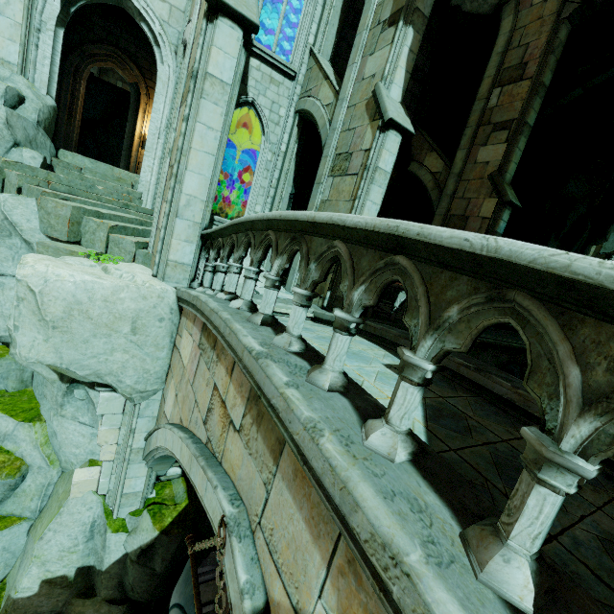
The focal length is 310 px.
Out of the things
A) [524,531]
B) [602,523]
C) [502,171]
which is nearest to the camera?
[524,531]

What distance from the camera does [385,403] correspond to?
3117mm

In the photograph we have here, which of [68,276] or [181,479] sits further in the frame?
[181,479]

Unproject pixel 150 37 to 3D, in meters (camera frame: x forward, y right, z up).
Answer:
(9.40, -4.80, 8.24)

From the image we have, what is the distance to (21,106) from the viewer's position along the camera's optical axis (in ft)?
26.4

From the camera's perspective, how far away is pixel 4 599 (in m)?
6.89

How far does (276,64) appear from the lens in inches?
444

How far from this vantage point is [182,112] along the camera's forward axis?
654 cm

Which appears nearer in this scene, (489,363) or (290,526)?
(290,526)

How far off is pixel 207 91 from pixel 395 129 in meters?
4.44

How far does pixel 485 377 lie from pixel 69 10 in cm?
1347

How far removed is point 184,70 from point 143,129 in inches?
371

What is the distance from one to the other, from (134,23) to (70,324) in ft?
52.6

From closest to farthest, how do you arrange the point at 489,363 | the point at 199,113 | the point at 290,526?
the point at 290,526
the point at 199,113
the point at 489,363

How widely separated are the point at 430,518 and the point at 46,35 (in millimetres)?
13071

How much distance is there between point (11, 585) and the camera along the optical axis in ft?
23.1

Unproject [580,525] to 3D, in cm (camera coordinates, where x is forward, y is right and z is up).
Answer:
(222, 198, -158)

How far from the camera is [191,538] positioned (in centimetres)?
363

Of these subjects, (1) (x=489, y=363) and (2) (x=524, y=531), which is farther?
(1) (x=489, y=363)

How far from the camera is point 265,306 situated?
3455 mm

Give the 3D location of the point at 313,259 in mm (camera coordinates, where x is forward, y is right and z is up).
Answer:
(2713, 55, 420)

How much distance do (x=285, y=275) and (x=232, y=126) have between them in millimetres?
12155

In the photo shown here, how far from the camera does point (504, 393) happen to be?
13.2ft
